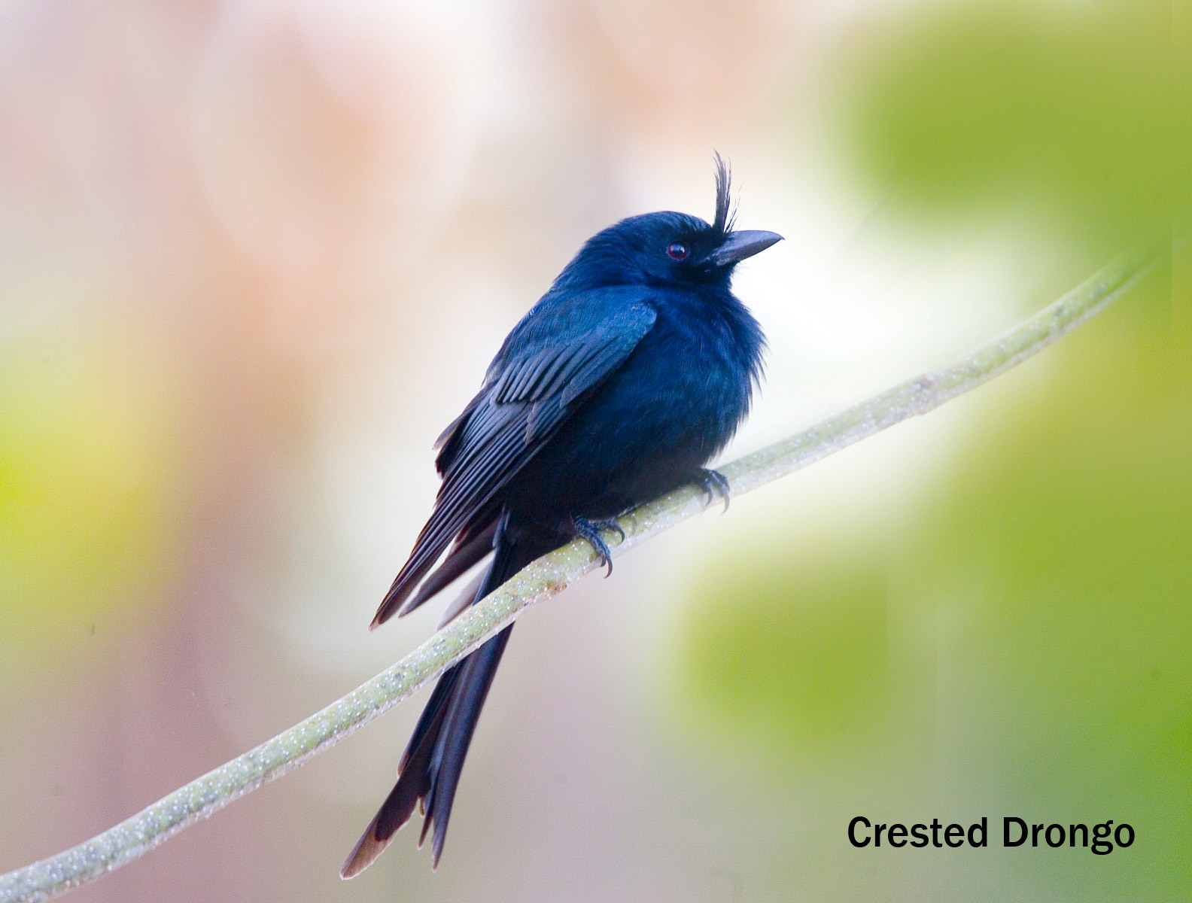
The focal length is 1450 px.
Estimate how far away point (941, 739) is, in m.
0.402
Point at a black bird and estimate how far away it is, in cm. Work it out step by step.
Position in the image: (573, 448)
Edge pixels: (340, 871), (728, 174)
Size in pixels = √((728 - 340)² + (871 - 174)²) = 798 px
Actual size ≈ 24.0 cm
Depth = focal length · actual size / size in pixels = 1450 · 24.0 / 798 = 43.6 cm
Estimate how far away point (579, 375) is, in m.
0.432
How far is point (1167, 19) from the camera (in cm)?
40.1
